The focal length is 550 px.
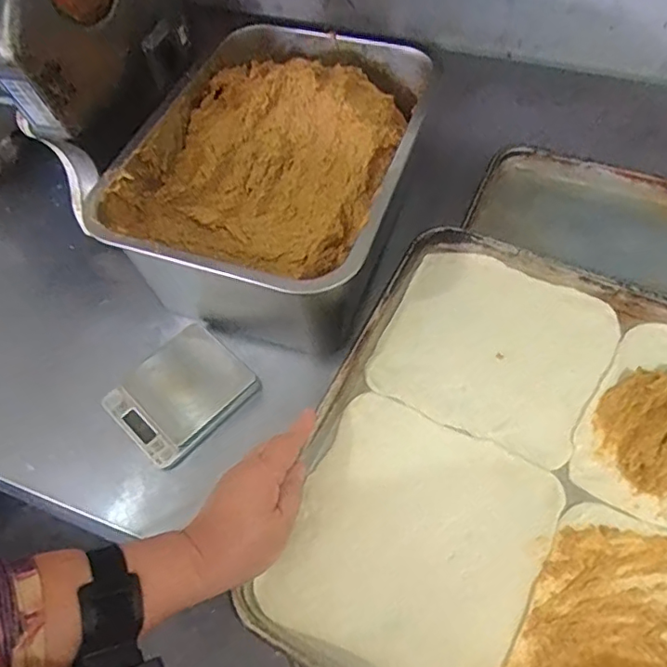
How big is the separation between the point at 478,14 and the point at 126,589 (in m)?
0.91

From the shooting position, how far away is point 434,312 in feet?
1.73

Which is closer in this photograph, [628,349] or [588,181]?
[628,349]

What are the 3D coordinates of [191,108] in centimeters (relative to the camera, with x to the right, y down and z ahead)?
(-15.3, -24.3, 59.0)

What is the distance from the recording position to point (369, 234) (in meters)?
0.46

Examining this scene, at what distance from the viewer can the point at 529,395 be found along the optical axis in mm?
482

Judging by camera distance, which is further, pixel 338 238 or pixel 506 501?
pixel 338 238

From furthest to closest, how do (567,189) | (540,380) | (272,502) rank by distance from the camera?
1. (567,189)
2. (540,380)
3. (272,502)

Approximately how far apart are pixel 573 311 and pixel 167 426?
0.40m

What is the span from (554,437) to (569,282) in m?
0.16

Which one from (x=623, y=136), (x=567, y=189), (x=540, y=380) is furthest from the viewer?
(x=623, y=136)

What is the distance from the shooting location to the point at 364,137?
1.912 feet

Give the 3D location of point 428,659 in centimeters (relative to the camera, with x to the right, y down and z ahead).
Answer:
(6.7, 22.8, 38.3)

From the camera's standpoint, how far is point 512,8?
2.694 feet

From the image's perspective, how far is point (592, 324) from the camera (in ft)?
1.69

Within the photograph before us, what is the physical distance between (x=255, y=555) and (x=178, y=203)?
363 mm

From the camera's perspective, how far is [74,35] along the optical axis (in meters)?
0.48

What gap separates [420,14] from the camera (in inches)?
35.42

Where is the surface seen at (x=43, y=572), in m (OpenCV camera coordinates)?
(-0.173, 0.142, 0.326)

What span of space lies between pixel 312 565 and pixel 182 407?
20.0 centimetres

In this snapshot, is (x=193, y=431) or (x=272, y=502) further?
(x=193, y=431)

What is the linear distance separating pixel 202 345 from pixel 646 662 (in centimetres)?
44.9

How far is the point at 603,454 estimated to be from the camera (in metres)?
0.45
